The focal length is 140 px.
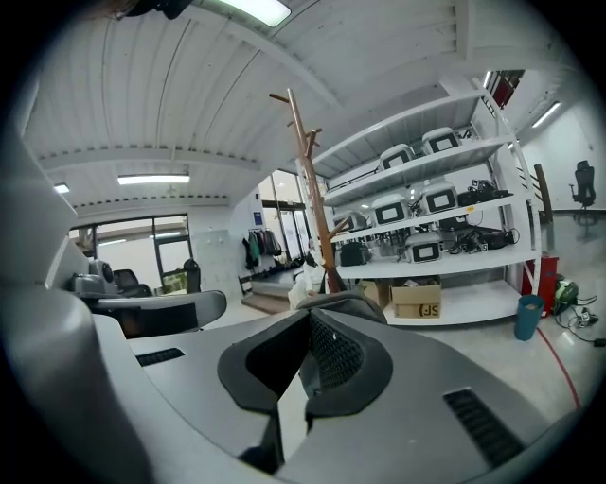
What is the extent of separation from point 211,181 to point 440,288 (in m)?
4.036

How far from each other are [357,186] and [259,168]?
2.286 m

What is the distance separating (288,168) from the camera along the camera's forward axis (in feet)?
20.085

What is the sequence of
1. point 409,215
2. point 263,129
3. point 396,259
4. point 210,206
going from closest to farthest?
point 409,215, point 396,259, point 263,129, point 210,206

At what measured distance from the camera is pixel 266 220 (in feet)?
16.713

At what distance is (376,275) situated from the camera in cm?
112.6

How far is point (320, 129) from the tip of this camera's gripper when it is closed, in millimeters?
616

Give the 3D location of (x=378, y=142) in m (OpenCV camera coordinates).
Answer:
(0.665, -0.975, 1.161)

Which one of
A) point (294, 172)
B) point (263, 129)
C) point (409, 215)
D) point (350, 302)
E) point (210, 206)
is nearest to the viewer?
point (350, 302)

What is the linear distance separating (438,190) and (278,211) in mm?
5311

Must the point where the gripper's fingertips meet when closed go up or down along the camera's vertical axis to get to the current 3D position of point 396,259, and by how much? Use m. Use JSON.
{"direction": "down", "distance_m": 0.134}

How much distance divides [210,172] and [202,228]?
5.181 feet

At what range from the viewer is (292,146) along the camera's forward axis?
7.008 feet

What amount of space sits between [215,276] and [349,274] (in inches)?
121.59

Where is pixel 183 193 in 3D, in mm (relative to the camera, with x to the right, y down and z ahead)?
(-3067, -1160, 2680)

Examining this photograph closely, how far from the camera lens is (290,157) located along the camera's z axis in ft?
7.465

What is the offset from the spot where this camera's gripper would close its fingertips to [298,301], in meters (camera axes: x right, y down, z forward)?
(-0.117, 0.583, 1.340)

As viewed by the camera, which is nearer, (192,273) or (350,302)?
(350,302)

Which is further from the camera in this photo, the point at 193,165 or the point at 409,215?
the point at 193,165

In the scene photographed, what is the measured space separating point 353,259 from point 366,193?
2.444ft

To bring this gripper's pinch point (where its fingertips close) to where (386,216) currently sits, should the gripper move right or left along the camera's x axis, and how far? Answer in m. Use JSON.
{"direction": "right", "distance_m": 0.641}

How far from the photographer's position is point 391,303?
128.7 centimetres

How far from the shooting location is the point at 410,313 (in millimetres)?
982

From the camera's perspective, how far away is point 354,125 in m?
2.009

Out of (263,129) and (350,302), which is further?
(263,129)

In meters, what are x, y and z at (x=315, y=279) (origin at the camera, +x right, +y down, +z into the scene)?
(0.065, 0.461, 1.690)

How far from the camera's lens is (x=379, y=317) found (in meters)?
0.287
